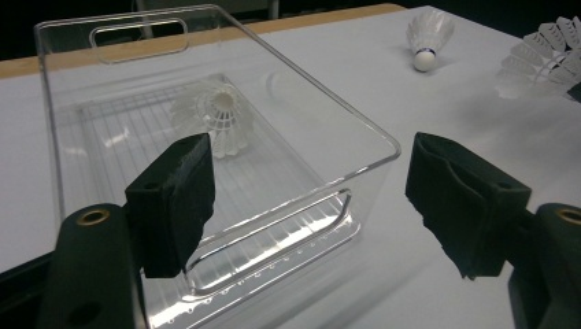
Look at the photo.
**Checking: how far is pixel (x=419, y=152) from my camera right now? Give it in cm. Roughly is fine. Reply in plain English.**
The camera sees pixel (x=419, y=152) at a depth of 9 centimeters.

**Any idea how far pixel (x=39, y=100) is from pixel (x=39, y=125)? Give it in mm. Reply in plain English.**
In the real scene, pixel (x=39, y=100) and pixel (x=39, y=125) are separated by 45 millimeters, point to point.

